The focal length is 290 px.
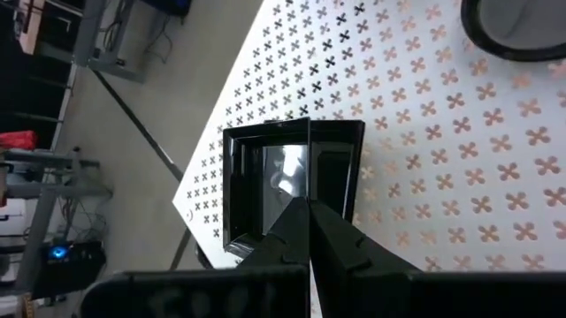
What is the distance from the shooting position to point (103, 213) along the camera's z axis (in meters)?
2.790

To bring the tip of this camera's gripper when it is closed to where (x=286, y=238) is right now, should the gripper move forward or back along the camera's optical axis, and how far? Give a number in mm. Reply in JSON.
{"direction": "back", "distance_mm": 36}

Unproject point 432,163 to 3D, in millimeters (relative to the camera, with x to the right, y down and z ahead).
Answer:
(66, 1, 127)

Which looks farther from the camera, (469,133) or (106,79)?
(106,79)

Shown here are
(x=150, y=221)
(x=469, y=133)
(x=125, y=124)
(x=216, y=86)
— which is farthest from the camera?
(x=125, y=124)

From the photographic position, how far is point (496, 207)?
11.1 cm

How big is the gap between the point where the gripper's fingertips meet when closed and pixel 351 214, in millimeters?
32

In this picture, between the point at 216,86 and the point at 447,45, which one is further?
the point at 216,86

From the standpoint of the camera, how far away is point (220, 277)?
3.5 centimetres

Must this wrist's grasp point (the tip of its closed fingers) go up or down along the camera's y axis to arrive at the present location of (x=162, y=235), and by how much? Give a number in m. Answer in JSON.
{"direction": "down", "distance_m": 0.507}

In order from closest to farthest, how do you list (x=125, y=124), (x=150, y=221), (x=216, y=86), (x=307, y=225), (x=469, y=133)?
(x=307, y=225)
(x=469, y=133)
(x=216, y=86)
(x=150, y=221)
(x=125, y=124)

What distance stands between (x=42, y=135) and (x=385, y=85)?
4511 mm

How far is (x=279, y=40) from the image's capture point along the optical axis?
195 mm

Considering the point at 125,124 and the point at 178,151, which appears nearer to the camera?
the point at 178,151

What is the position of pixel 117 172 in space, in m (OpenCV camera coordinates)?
(-1.559, 0.101, 2.634)

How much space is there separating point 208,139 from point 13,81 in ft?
13.390

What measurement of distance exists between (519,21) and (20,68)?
13.868ft

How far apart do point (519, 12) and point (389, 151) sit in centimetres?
7.0

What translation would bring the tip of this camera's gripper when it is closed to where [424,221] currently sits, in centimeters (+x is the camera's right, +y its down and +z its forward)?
(5.2, 0.8, 1.8)

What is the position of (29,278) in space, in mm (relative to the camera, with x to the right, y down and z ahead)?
(-2310, 1057, 2560)

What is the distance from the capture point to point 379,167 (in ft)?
0.469

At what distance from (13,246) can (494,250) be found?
3.972 meters

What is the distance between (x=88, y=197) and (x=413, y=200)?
337.9 centimetres

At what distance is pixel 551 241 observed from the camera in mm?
100

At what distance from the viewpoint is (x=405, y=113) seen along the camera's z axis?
0.137 meters

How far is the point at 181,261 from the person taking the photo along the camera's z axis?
1.847 m

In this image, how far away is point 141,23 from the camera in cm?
254.0
